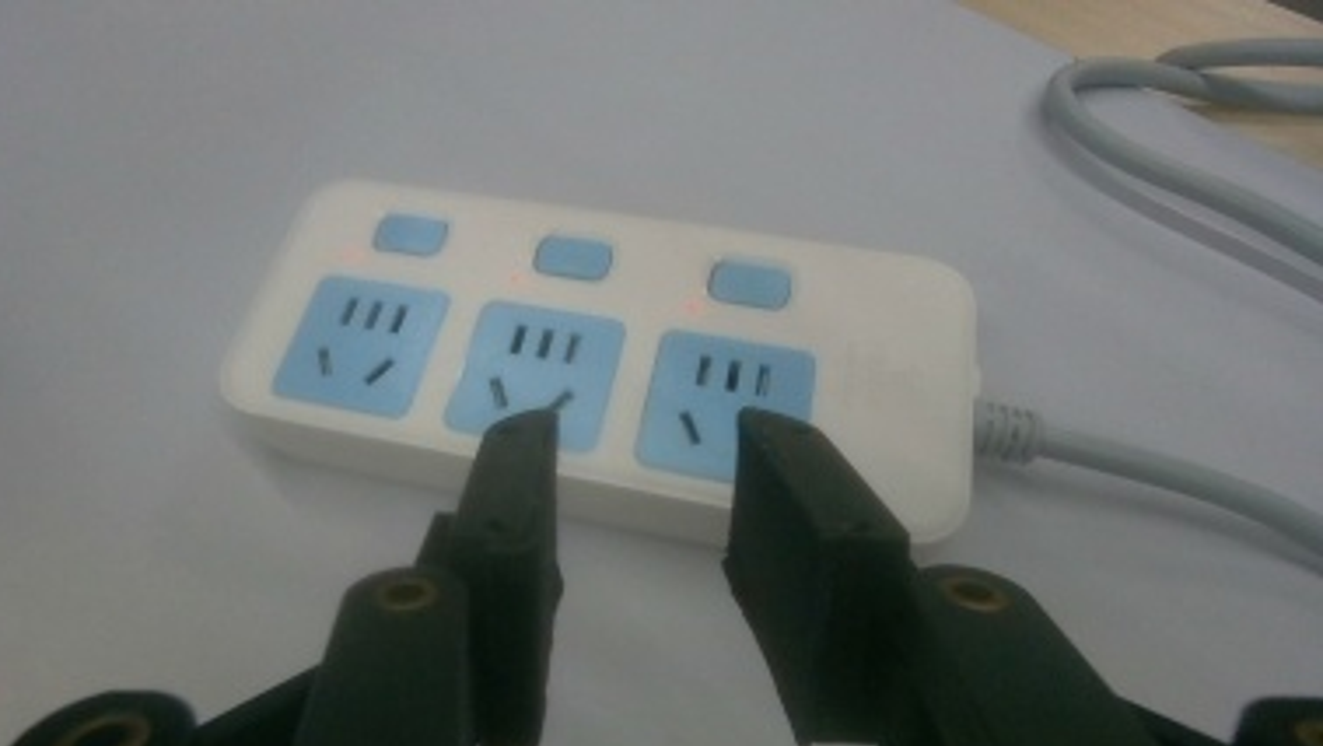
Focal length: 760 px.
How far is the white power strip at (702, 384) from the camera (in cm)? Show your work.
True size ≈ 16.5 cm
Edge pixels: (251, 317), (971, 424)
Apparent size = √((971 − 251)² + (424 − 317)²) = 728 px
Depth = focal length × true size ÷ apparent size = 760 × 16.5 ÷ 728 = 17.2 cm
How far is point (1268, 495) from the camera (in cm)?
16.6
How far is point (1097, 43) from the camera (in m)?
0.26
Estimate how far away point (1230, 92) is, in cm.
23.2
